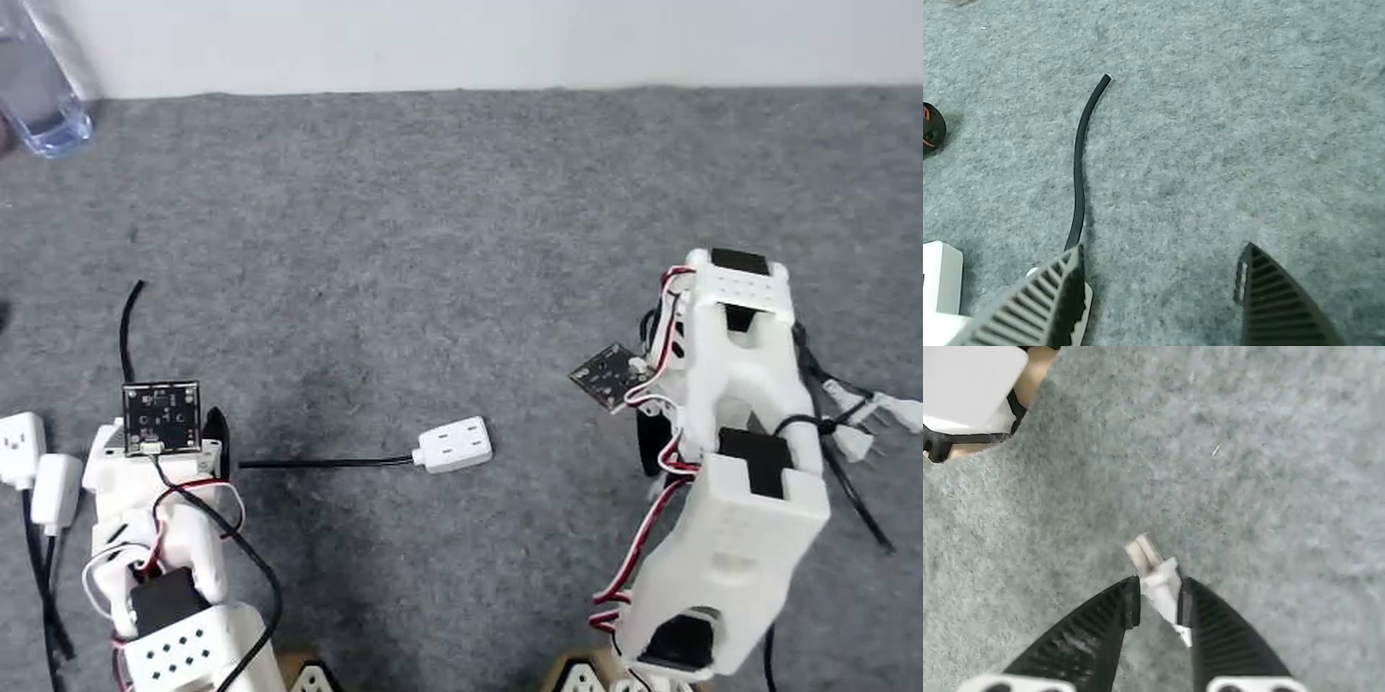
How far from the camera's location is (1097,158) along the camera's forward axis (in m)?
0.239

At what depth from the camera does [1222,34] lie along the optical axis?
26.9 centimetres

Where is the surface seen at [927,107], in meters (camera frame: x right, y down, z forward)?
(-0.149, -0.044, 0.272)

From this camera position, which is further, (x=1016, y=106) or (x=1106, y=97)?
(x=1016, y=106)

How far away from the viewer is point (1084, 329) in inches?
7.22

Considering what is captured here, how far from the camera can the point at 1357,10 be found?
0.249 meters

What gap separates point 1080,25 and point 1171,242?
19.7 centimetres

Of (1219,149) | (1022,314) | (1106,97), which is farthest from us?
(1106,97)

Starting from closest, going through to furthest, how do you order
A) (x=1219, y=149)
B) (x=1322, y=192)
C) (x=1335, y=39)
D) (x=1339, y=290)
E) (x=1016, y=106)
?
(x=1339, y=290) → (x=1322, y=192) → (x=1219, y=149) → (x=1335, y=39) → (x=1016, y=106)

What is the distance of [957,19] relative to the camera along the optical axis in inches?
14.84

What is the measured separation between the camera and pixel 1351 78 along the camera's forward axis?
0.224m

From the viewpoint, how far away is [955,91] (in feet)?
1.039

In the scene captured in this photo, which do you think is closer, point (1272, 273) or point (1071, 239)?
point (1272, 273)

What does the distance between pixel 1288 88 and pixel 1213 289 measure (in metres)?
0.117

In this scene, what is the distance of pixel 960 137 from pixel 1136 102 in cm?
12.7

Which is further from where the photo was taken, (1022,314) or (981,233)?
(981,233)

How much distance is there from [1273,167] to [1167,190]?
0.171 feet

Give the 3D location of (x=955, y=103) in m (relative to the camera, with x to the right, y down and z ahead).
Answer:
(-0.148, -0.052, 0.308)

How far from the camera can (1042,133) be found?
10.40 inches

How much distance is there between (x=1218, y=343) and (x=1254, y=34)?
0.181m

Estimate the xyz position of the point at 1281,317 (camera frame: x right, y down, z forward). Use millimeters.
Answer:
(28, 32, 94)

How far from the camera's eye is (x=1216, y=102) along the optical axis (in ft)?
0.785

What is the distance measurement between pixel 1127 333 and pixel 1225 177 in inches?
3.43
